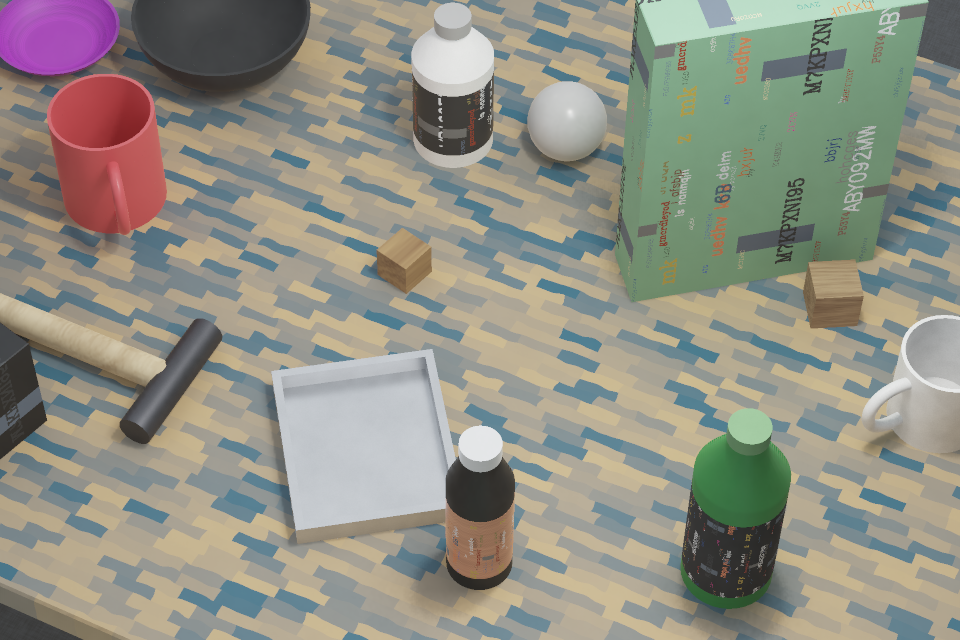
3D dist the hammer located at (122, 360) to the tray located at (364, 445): 0.7ft
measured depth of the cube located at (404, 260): 6.0ft
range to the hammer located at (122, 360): 5.8ft
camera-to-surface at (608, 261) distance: 6.1ft
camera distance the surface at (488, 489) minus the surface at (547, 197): -1.1ft
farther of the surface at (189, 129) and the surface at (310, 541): the surface at (189, 129)
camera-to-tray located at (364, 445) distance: 5.7ft
